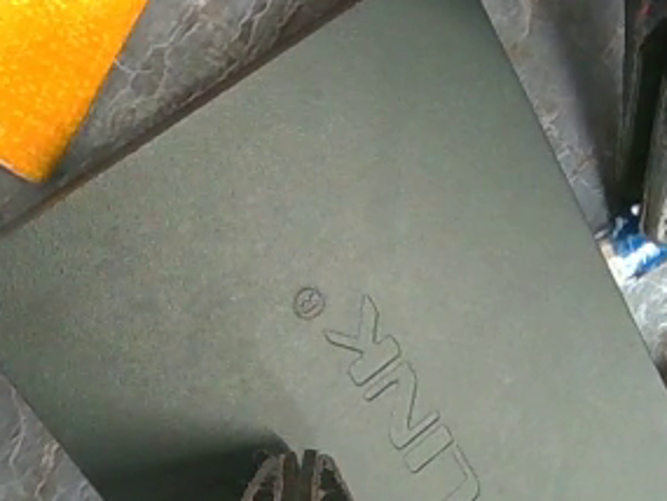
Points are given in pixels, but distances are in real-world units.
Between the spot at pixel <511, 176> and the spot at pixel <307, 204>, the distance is 39 mm.
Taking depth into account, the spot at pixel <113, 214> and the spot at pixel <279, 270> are 28 mm apart.
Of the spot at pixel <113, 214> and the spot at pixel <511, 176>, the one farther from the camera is the spot at pixel <511, 176>.
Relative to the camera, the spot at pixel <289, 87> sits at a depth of 148 mm.
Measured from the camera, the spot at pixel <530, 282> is 168 mm away.
